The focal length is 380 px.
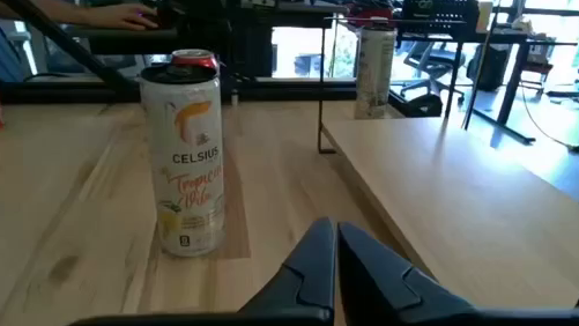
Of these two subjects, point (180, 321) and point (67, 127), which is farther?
point (67, 127)

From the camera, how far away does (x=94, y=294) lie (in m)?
0.293

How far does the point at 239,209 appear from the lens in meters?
0.405

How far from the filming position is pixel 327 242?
0.279 ft

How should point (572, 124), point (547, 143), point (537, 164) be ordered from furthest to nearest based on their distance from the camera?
point (572, 124) > point (547, 143) > point (537, 164)

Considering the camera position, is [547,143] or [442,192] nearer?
[442,192]

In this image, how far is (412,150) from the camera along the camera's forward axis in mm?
449

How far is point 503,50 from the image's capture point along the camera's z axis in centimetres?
350.6

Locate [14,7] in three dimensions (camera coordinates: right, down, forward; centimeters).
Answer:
(-43.3, -24.5, 61.2)

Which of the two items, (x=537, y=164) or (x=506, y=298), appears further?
(x=537, y=164)

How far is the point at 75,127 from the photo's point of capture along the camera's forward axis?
0.586 m

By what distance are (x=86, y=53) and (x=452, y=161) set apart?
0.618m

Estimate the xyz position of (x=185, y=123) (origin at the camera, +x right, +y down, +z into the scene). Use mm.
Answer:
(-71, -27, 263)

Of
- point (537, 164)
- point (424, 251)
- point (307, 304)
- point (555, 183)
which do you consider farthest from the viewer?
point (537, 164)

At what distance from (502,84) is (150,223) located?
162.66 inches

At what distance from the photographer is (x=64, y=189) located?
42.8 centimetres

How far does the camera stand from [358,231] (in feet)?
0.307

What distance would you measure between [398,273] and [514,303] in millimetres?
223

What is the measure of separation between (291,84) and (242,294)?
0.566 meters

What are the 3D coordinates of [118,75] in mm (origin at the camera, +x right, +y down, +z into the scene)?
(-308, -157, 692)

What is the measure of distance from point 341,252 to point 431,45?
12.916 ft

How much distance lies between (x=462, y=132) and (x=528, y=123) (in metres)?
3.408

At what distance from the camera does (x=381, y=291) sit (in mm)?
63
